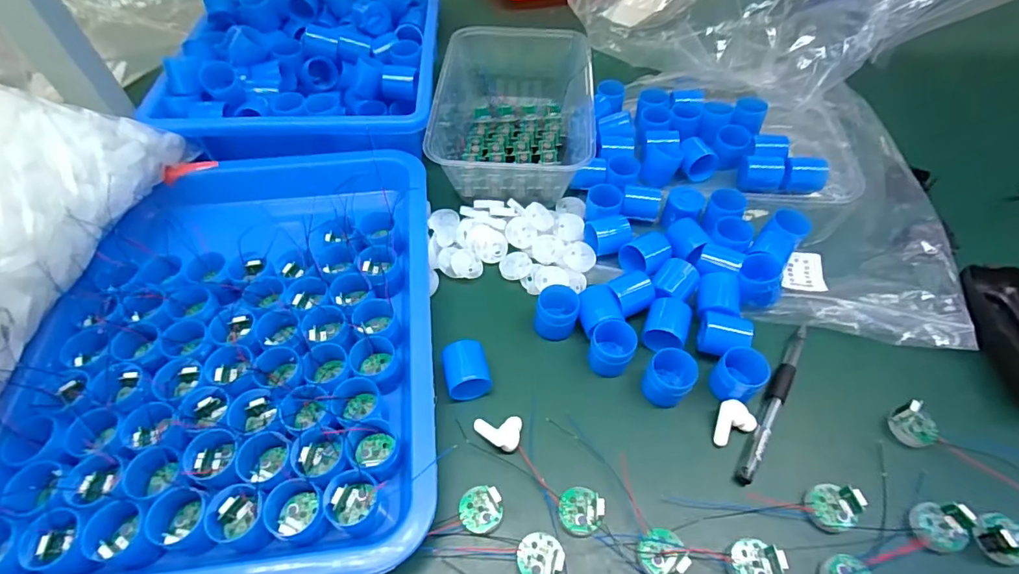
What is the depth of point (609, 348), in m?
0.329
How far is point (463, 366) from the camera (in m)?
0.320
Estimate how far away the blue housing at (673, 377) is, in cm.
32.9
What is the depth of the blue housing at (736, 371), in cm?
32.8
